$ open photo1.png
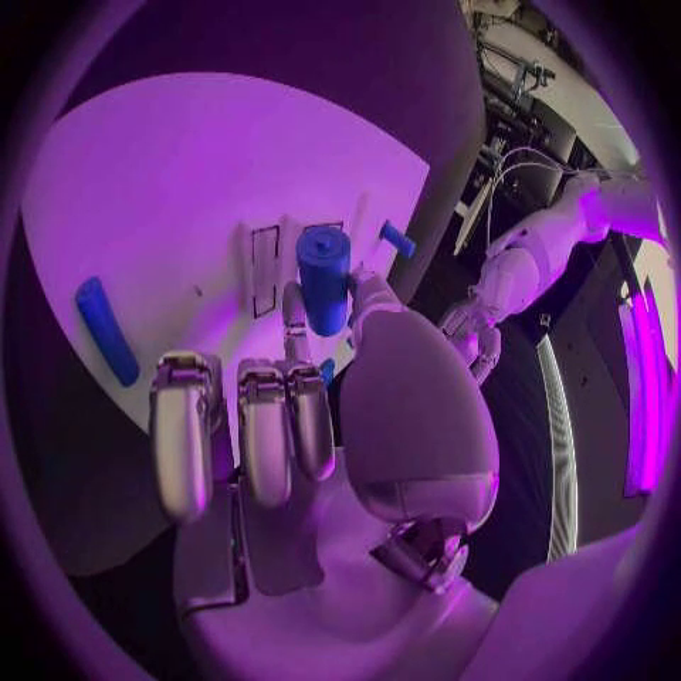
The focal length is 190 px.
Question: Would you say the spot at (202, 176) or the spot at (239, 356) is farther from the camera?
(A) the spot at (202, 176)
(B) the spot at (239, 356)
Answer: B

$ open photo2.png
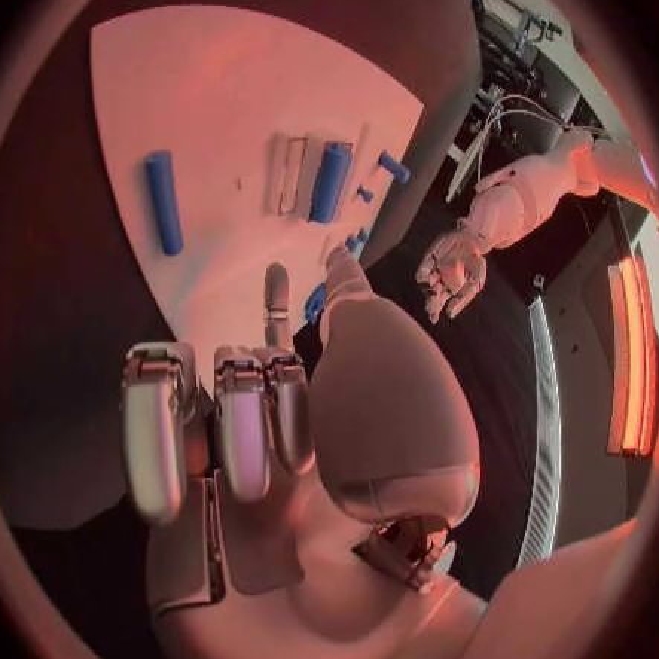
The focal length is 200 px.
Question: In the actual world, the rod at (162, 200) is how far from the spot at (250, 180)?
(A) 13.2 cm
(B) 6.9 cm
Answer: B

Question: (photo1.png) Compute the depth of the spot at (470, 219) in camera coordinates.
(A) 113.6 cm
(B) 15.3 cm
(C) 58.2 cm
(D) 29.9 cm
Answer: A

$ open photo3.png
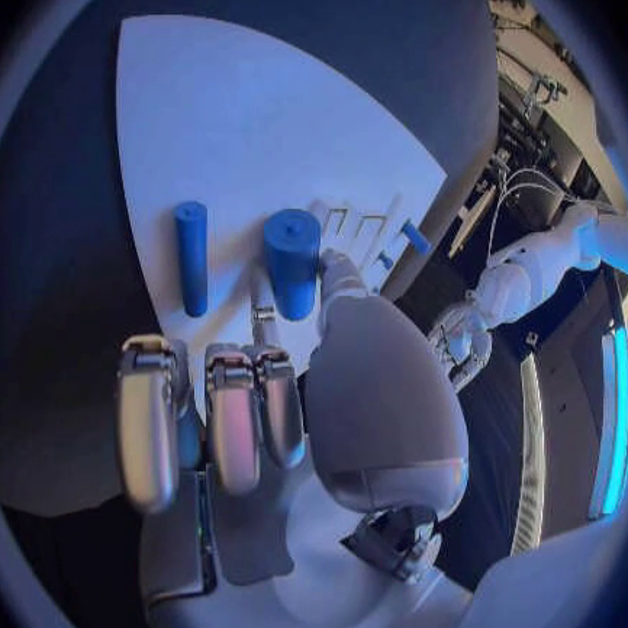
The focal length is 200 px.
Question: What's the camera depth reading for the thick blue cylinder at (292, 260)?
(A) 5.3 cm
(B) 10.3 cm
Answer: B

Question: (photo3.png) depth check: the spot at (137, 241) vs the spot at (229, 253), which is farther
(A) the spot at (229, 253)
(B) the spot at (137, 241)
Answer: A

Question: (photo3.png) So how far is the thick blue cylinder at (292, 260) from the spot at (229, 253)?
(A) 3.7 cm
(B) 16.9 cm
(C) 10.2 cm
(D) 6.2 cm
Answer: A

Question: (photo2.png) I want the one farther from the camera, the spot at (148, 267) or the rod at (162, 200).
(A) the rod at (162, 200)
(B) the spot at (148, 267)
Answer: B

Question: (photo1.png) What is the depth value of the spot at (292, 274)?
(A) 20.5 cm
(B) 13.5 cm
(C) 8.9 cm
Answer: B

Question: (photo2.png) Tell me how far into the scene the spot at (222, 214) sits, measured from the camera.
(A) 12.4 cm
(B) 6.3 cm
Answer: A

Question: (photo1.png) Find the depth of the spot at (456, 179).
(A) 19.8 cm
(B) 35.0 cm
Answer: B

